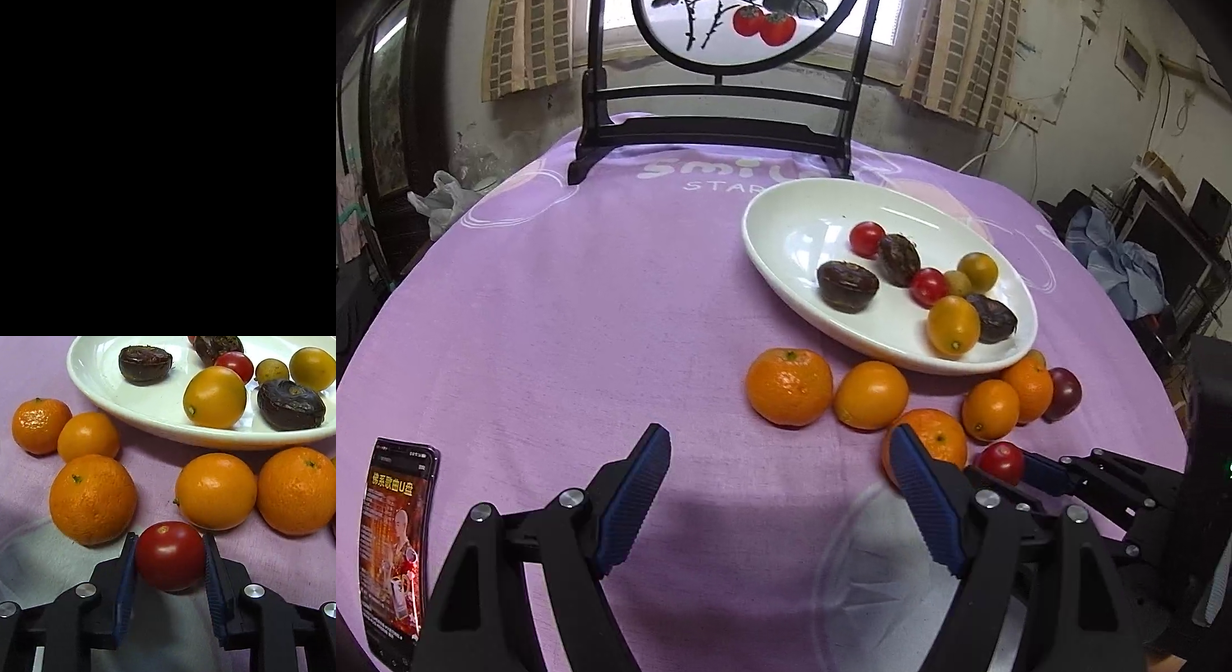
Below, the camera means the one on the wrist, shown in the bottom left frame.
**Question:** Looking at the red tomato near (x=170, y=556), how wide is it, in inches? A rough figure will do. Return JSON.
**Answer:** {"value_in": 1}

